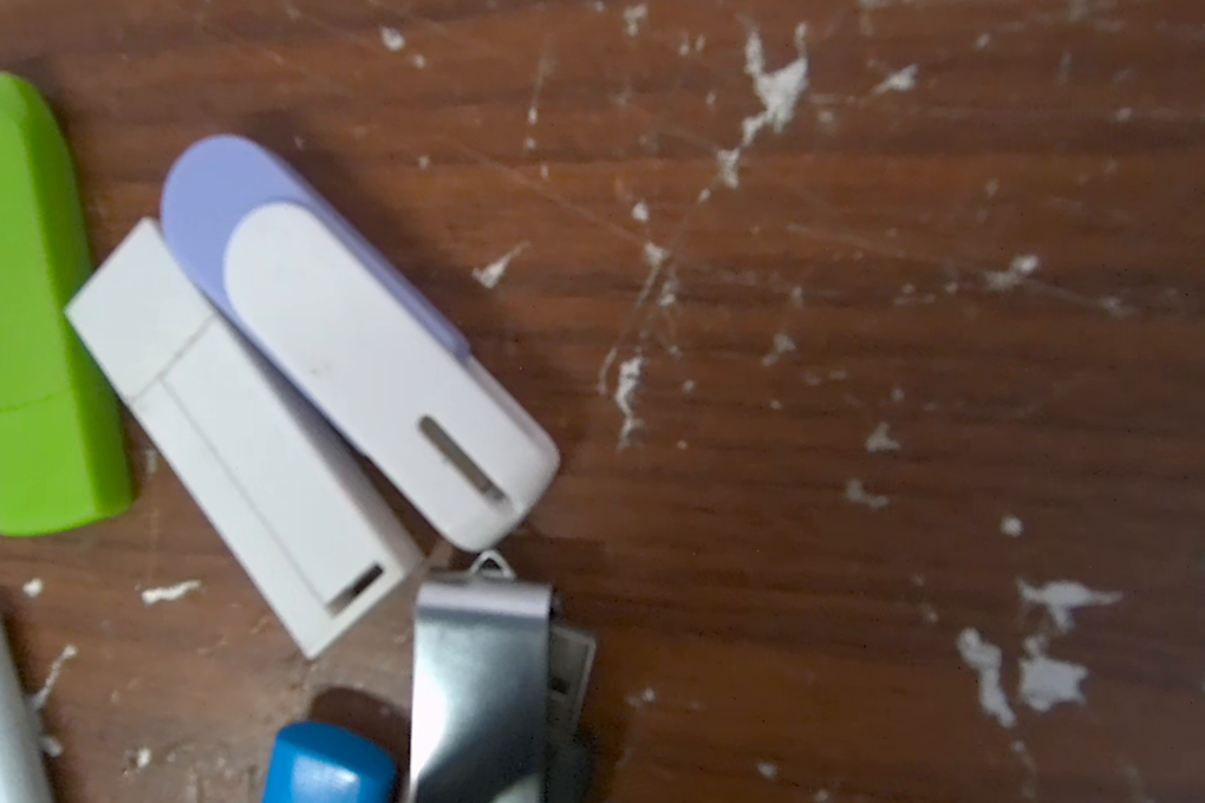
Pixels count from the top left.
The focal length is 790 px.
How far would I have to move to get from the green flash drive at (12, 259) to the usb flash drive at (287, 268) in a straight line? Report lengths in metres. Straight line: 0.043 m.
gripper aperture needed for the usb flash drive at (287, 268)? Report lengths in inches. Looks like 0.7 in.
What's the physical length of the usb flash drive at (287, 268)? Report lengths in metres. 0.063 m or so.
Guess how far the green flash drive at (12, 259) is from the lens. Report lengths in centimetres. It's roughly 11.1 cm from the lens.
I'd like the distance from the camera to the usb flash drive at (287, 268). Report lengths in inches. 4.0 in.
